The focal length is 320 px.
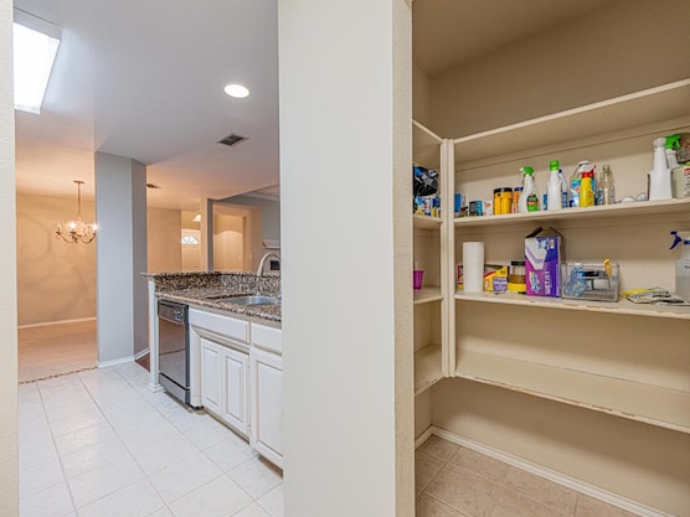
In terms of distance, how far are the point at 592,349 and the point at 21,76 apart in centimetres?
372

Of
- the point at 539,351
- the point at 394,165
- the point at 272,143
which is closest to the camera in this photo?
the point at 394,165

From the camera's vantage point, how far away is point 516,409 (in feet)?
5.76

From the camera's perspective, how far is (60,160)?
3.72 metres

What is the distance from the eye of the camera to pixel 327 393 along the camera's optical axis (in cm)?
123

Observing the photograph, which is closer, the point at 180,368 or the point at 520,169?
the point at 520,169

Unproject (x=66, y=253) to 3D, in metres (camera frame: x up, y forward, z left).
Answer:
(0.09, 6.02, 5.36)

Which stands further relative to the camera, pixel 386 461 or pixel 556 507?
pixel 556 507

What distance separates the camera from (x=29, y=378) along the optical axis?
3.10 m

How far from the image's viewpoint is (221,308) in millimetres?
2063

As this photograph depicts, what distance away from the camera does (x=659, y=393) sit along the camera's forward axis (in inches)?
52.2

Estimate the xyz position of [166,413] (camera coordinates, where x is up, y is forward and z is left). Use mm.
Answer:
(-1213, 2444, 1394)

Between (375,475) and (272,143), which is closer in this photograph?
(375,475)

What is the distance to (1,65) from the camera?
622 millimetres

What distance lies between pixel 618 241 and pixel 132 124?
3569 millimetres

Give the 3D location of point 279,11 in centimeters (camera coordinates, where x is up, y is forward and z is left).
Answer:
(108, 139, 29)

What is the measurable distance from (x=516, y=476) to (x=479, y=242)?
49.2 inches

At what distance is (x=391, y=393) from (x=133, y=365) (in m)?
3.69

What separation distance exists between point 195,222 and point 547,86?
336 inches

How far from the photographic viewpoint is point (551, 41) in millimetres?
1649

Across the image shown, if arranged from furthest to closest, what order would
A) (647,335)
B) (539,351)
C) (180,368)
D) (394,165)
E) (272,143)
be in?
(272,143), (180,368), (539,351), (647,335), (394,165)

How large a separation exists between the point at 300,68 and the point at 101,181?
337 centimetres

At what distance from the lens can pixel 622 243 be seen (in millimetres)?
1453
